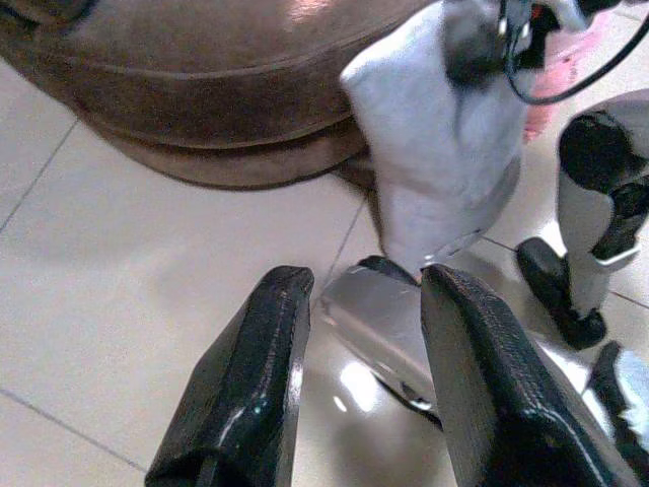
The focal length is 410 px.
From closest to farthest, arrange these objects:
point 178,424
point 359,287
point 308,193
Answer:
point 178,424 < point 359,287 < point 308,193

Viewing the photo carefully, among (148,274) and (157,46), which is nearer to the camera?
(157,46)

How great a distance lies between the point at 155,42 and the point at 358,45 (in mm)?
188

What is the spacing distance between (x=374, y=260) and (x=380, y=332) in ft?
0.330

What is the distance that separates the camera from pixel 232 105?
0.429 metres

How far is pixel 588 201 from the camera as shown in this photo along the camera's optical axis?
0.447 metres

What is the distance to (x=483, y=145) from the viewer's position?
1.411 ft

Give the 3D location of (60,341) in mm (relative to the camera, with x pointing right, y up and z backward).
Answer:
(-424, -151, -648)

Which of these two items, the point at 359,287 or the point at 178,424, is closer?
the point at 178,424

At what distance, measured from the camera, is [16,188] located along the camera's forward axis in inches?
28.48

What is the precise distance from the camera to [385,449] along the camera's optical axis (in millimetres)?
597

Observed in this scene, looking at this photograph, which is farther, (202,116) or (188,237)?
(188,237)

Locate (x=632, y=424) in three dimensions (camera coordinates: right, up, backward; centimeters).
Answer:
(14.3, -8.4, -19.5)

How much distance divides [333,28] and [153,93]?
192 mm

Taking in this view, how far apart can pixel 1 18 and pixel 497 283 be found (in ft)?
2.307

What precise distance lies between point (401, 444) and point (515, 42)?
1.731 ft

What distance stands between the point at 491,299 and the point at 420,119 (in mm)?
344

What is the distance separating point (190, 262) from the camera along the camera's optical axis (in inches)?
26.72

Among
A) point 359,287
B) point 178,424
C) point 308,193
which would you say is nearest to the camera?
point 178,424

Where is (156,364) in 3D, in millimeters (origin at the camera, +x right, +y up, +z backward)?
(-266, -184, -636)

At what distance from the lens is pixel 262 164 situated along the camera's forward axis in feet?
1.955

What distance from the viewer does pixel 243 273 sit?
2.205 feet

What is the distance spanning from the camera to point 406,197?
516mm
